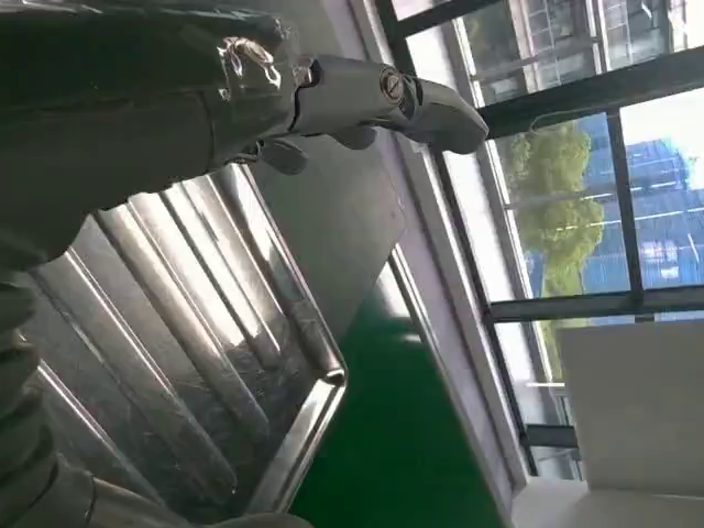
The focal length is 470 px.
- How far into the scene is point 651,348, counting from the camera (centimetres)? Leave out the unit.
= 250.5
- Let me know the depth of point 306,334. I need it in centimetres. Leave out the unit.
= 36.6
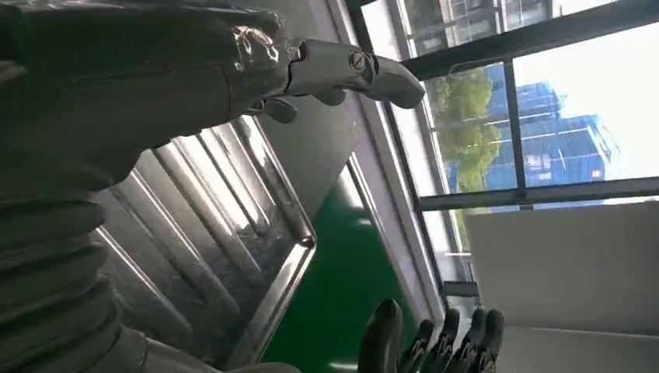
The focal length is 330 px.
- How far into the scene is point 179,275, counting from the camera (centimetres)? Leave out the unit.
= 26.6
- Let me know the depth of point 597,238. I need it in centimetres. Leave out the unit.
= 243.0
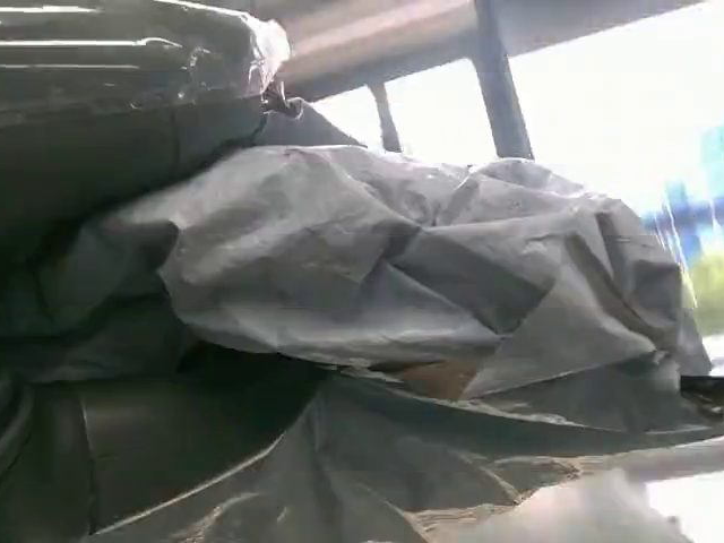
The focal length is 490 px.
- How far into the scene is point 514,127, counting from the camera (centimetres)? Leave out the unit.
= 219.7
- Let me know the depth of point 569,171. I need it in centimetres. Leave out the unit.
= 225.2
